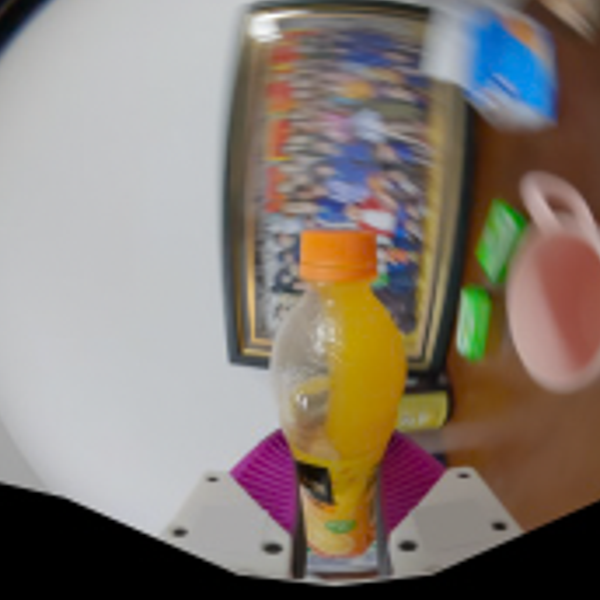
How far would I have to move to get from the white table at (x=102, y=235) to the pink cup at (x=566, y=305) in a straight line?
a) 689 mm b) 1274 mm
a)

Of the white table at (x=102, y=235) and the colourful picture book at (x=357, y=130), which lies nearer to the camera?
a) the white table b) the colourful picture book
b)

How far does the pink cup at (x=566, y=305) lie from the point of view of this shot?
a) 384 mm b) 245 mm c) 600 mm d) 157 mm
d)

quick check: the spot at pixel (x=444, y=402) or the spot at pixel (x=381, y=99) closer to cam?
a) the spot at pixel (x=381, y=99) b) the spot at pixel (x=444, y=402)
a)

